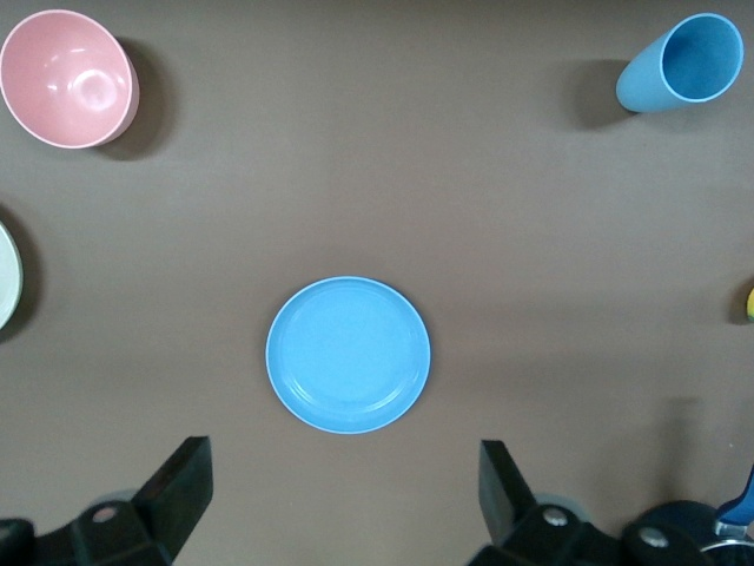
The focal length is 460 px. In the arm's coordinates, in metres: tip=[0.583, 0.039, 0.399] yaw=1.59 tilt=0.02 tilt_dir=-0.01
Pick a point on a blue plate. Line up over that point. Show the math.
Blue plate: pixel (346, 341)
Where the gripper would land: (368, 291)
Offset right in the picture ≈ -0.027 m
Offset up in the picture ≈ -0.063 m
Picture right, in the arm's axes = (cos(yaw), sin(yaw)) = (cos(1.59), sin(1.59)) = (-0.019, 1.000)
Picture up, in the arm's axes = (-sin(yaw), cos(yaw)) = (-1.000, -0.019)
Move = offset right * picture right + offset up * picture up = -0.027 * (-0.019, 1.000) + (-0.063) * (-1.000, -0.019) = (0.064, -0.026) m
Target = tip + move = (0.583, 0.039) + (0.064, -0.026) = (0.647, 0.013) m
Distance to move = sqrt(0.064^2 + (-0.026)^2) = 0.069 m
Lined up before the move (within 0.02 m)? 0.069 >= 0.02, so no
